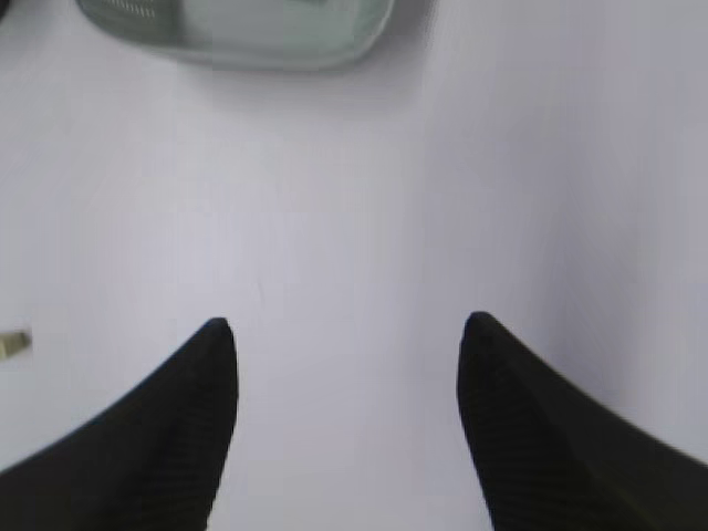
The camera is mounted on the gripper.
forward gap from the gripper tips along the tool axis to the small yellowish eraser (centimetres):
19
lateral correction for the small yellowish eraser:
left
